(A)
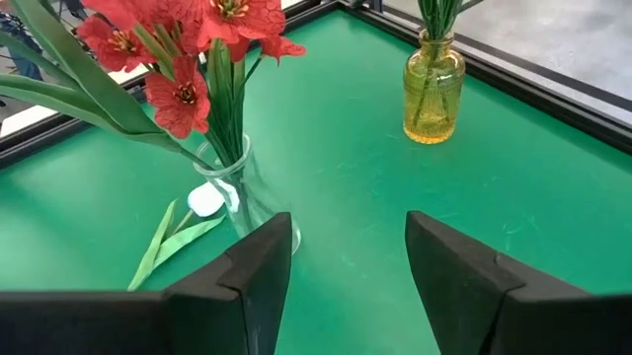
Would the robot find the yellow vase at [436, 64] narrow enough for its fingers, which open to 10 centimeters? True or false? true
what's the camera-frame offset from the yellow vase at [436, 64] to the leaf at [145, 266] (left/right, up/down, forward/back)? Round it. 31 centimeters to the left, then 22 centimeters down, then 1 centimeter forward
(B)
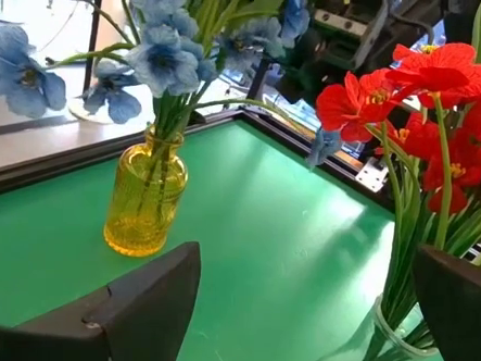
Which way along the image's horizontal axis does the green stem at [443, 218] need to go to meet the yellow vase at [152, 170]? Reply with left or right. left
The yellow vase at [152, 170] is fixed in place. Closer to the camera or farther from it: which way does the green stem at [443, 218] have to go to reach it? farther
